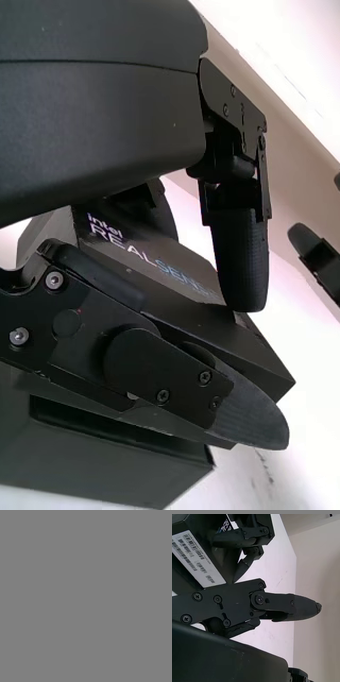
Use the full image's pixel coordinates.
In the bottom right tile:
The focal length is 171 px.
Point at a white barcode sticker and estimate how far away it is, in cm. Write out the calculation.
Position in the image: (191, 556)
Edge pixels: (175, 535), (218, 584)
Apparent span = sqrt((218 - 175)^2 + (584 - 535)^2) = 65 px
Actual span: about 8.3 cm
Depth = focal length * actual span / apparent span = 171 * 8.3 / 65 = 21.8 cm
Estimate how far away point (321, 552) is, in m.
0.910
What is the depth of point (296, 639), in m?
0.739
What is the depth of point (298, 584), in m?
0.875
